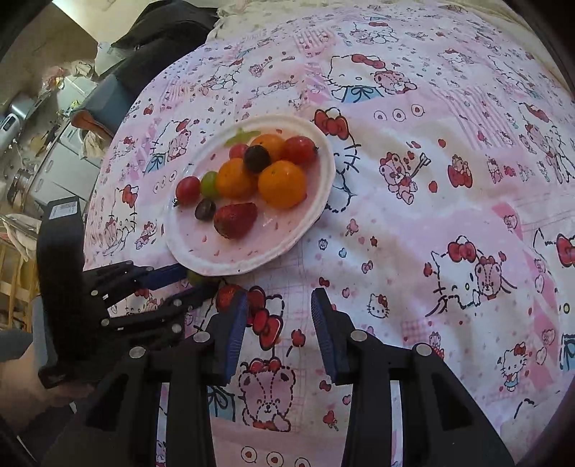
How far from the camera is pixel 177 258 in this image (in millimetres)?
202

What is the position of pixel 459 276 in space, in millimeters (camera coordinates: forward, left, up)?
(108, -120, -25)

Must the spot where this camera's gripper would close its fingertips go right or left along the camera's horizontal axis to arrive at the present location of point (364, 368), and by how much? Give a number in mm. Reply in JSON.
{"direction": "right", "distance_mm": 28}

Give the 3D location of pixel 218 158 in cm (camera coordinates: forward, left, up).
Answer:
(26.8, 7.8, 10.5)

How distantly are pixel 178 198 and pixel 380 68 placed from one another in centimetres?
31.9

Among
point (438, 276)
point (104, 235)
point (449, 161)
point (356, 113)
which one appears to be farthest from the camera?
point (104, 235)

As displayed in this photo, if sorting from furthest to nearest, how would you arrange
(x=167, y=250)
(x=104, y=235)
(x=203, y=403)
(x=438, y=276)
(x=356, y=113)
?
(x=104, y=235) → (x=167, y=250) → (x=356, y=113) → (x=438, y=276) → (x=203, y=403)

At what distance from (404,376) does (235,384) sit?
0.443ft

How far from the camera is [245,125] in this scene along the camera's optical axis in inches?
10.04

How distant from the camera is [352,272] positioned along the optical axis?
15.7 cm

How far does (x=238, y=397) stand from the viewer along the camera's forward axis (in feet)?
0.47

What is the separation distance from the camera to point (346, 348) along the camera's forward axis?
0.08m

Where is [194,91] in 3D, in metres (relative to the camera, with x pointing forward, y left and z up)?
(0.373, 0.180, 0.316)

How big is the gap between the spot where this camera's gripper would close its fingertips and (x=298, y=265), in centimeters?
5.4

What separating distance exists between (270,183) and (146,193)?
230mm

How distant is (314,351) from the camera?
0.467 ft

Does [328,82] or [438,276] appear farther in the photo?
[328,82]

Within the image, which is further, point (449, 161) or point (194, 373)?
point (449, 161)

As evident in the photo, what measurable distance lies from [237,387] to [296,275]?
0.11 metres

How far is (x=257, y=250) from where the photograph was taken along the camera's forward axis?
0.20 metres

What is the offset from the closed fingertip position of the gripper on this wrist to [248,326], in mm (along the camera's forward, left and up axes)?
(51, 27, -39)

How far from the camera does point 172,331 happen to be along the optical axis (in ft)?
0.43

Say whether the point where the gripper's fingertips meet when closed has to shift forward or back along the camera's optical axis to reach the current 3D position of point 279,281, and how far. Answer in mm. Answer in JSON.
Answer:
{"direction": "forward", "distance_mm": 55}

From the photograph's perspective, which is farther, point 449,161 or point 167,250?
point 167,250

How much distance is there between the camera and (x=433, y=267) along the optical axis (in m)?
0.12

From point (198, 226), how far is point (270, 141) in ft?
0.40

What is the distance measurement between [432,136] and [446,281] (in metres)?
0.14
